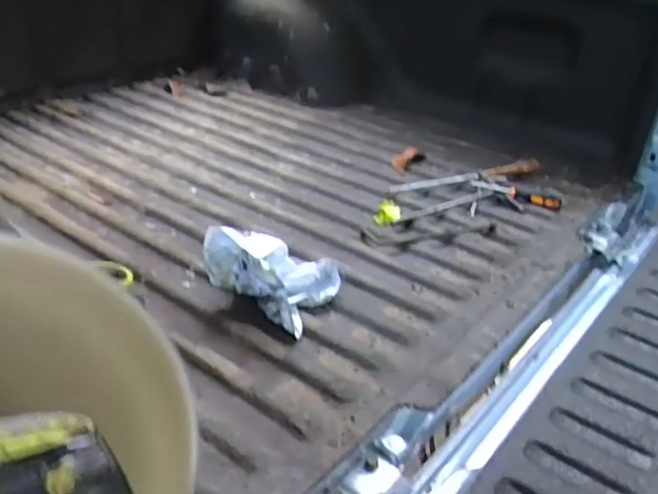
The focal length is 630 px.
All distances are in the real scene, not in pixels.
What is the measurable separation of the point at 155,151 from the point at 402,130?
60.6 centimetres

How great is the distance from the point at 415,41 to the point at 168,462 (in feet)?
4.914

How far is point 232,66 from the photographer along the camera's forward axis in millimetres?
1902

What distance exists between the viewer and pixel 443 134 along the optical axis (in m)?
1.564

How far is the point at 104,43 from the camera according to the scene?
5.711 feet

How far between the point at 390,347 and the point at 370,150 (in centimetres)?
68.3

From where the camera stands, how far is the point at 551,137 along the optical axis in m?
1.506

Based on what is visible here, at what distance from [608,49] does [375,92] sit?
1.952ft

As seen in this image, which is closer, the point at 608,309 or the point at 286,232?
the point at 608,309

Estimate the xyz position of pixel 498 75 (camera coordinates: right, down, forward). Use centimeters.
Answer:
(42.1, -42.6, 157.4)

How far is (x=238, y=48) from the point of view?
73.82 inches

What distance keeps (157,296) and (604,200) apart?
0.954 meters

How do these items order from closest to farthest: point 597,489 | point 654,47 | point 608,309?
point 597,489 → point 608,309 → point 654,47

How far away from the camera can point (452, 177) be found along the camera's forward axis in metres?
1.352

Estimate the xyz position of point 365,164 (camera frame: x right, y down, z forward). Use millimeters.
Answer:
(82, -188, 1445)

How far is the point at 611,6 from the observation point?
1352 mm

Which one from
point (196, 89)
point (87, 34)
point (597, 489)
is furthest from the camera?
point (196, 89)

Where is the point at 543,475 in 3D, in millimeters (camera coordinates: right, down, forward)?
(246, 262, 727)

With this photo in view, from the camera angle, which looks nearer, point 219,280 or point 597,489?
point 597,489

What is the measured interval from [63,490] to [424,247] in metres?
0.963

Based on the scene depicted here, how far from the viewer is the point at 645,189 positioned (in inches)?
54.64

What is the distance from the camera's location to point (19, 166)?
4.443 ft

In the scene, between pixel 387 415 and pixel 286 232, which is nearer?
pixel 387 415
